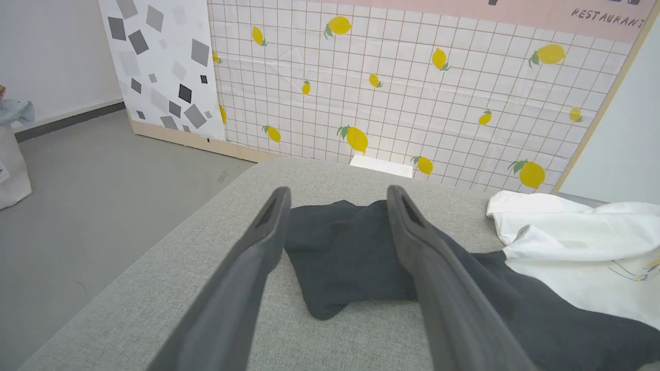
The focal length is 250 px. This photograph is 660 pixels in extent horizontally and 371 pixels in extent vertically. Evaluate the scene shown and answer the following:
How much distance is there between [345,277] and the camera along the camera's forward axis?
0.223m

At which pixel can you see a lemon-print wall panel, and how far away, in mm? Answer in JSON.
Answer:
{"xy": [412, 78], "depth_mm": 796}

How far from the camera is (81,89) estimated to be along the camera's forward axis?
1354 millimetres

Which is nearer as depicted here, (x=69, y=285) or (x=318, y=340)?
(x=318, y=340)

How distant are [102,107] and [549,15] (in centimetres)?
211.6

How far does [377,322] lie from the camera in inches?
8.15

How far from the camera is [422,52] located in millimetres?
754

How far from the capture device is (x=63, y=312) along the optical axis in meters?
0.552

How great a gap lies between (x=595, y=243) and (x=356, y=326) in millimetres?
296

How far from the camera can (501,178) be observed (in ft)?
2.818

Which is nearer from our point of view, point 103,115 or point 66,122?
point 66,122

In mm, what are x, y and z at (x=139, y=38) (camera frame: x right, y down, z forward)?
(-760, -558, 999)

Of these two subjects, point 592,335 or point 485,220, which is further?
point 485,220

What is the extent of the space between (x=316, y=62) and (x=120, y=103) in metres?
1.463

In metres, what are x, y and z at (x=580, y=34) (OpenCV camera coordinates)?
(0.662, -0.371, 0.623)

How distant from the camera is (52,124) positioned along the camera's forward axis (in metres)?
1.285

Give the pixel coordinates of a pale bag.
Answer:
[10,155]

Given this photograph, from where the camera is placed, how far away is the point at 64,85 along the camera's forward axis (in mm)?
1279

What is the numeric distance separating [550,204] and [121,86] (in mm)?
1582
